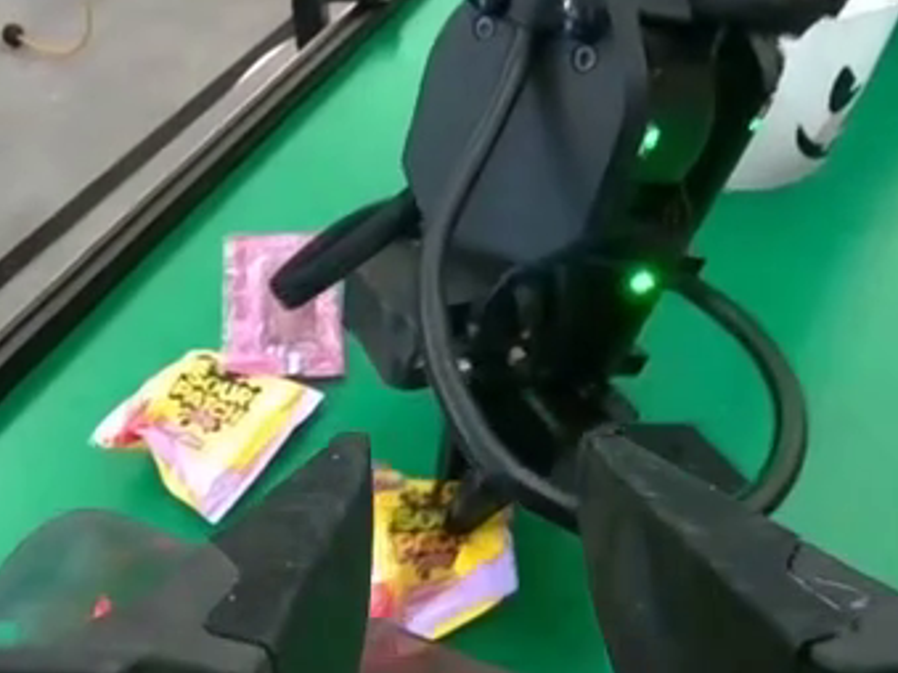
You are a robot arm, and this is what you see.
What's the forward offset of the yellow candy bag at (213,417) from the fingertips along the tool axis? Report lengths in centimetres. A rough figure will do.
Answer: 26
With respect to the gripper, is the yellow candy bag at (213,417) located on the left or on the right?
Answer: left
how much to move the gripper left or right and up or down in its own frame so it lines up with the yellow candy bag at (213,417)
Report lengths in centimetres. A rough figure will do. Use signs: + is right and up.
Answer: [-10, -12]
